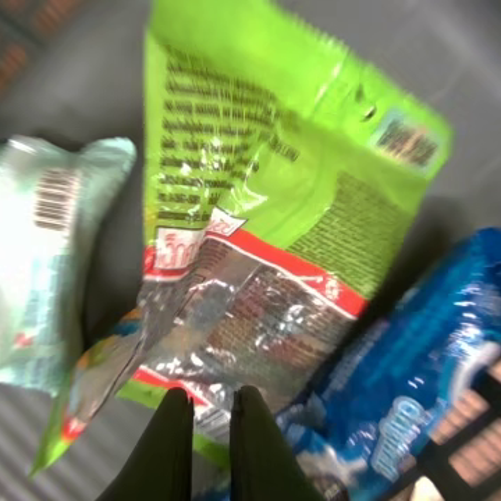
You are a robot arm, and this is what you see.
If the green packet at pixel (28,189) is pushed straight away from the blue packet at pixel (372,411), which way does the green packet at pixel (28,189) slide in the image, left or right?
Left.

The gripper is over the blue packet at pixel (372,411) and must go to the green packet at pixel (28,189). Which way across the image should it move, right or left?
Left.

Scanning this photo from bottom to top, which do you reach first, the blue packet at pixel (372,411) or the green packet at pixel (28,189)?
The blue packet.

